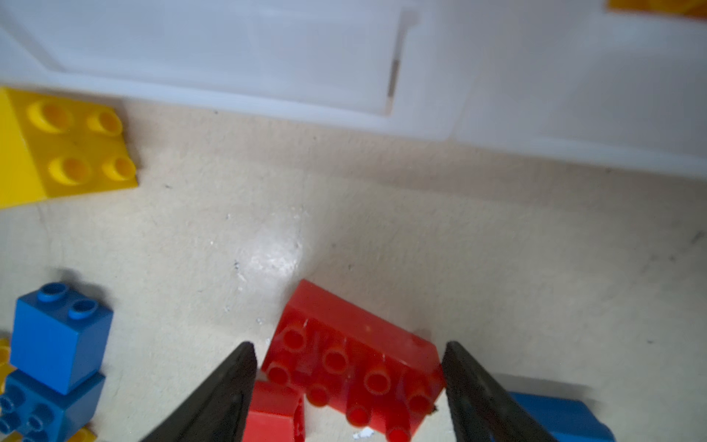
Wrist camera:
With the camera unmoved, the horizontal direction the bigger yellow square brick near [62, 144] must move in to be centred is right.
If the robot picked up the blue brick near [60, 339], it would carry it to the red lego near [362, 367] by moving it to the right in the frame.
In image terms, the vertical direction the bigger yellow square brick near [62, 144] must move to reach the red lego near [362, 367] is down.
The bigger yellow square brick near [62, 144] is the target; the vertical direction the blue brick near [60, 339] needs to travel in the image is up.
